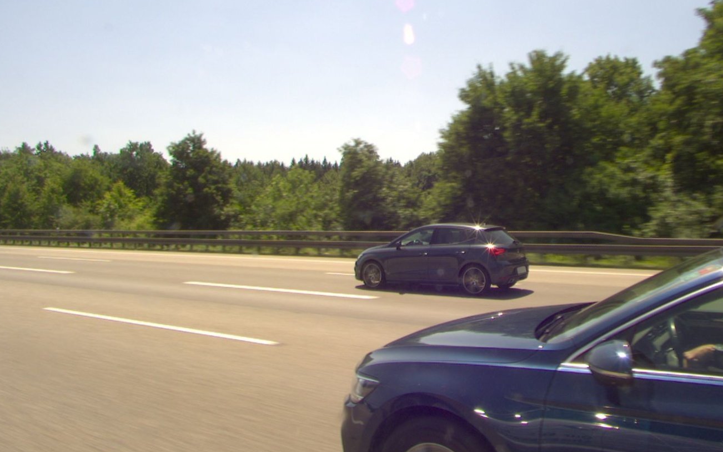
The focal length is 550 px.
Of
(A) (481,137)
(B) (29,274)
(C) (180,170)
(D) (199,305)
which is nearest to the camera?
(D) (199,305)

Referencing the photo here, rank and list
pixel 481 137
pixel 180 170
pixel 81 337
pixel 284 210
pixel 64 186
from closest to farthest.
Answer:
1. pixel 81 337
2. pixel 481 137
3. pixel 284 210
4. pixel 180 170
5. pixel 64 186

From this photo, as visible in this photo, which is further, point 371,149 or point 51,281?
point 371,149

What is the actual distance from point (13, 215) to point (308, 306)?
55339mm

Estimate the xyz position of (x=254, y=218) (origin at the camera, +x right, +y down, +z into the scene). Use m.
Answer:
(-7.05, -0.49, 37.70)

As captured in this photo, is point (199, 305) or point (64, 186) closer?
point (199, 305)

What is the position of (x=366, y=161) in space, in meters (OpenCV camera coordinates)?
(0.32, -3.47, 30.44)

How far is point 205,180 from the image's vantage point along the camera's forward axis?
3836cm

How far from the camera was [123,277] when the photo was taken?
1590 cm

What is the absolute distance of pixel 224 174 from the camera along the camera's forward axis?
133 ft

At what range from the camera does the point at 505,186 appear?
2627 centimetres

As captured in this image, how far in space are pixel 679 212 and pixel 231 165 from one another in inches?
1250

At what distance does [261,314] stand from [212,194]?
30.3 m

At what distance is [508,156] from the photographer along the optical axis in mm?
25102

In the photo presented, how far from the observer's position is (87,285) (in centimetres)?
1410

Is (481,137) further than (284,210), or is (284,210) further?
(284,210)

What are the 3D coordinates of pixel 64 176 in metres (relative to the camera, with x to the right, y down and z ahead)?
(-29.13, -4.78, 57.62)

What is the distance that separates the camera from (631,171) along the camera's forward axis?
22627mm

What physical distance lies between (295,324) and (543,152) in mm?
19676

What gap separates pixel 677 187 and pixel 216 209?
2820 centimetres

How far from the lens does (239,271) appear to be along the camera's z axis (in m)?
17.5

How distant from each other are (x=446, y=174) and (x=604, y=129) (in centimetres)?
946

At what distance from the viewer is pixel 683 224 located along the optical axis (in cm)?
2028
